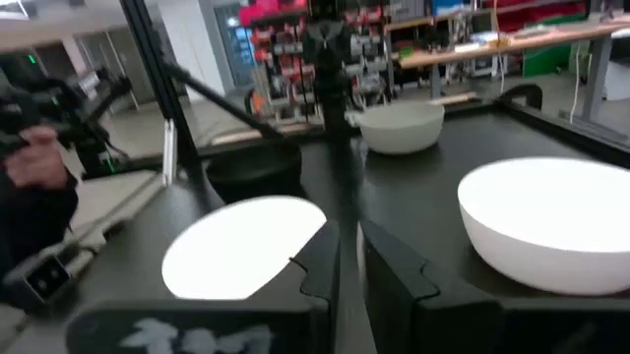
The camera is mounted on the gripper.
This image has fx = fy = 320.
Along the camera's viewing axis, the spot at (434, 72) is 2392 millimetres out.
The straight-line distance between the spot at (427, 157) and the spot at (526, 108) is 269 millimetres.
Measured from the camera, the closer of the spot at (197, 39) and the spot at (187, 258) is the spot at (187, 258).
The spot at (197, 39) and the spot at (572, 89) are 4766 millimetres apart.
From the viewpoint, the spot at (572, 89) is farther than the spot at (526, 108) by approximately 2427 millimetres.
